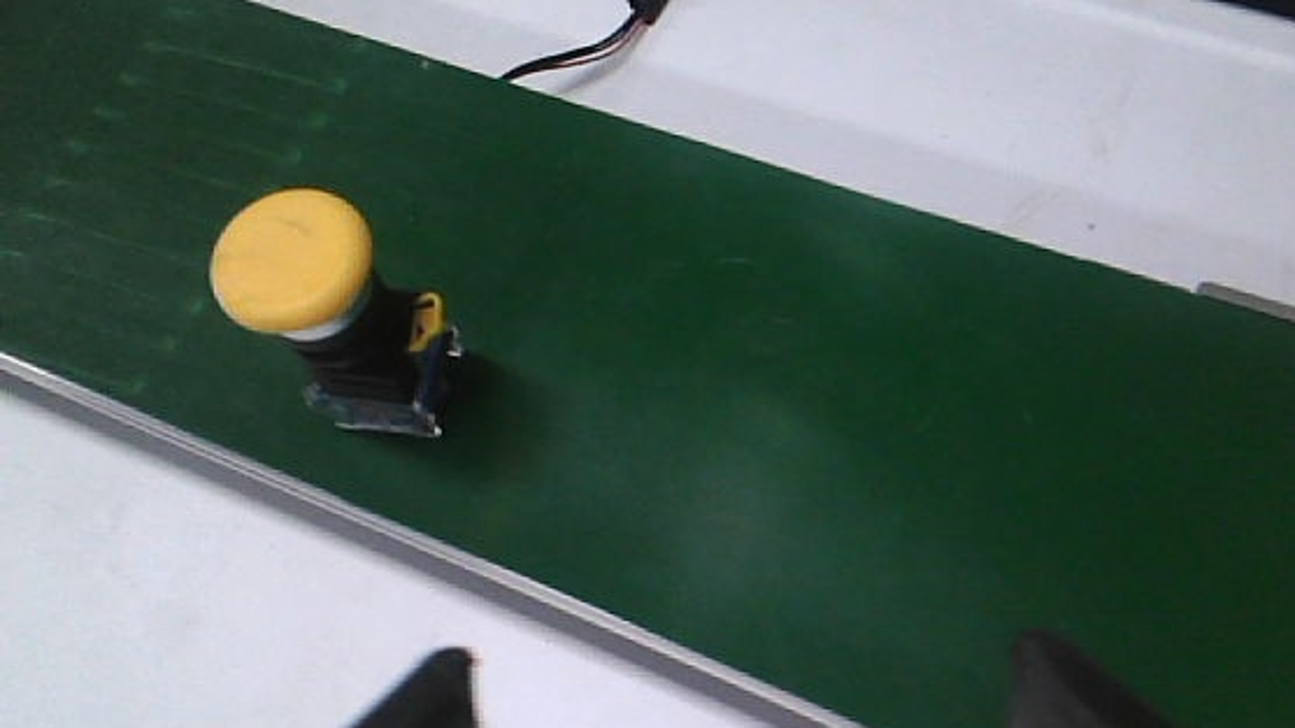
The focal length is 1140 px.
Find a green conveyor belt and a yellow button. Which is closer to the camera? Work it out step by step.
Green conveyor belt: pixel (833, 436), depth ≈ 31.6 cm
Yellow button: pixel (291, 261), depth ≈ 25.7 cm
Compare the depths: 25.7 < 31.6
Closer: yellow button
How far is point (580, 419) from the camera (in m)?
0.33
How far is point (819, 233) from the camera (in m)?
0.34
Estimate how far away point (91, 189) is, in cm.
37.8
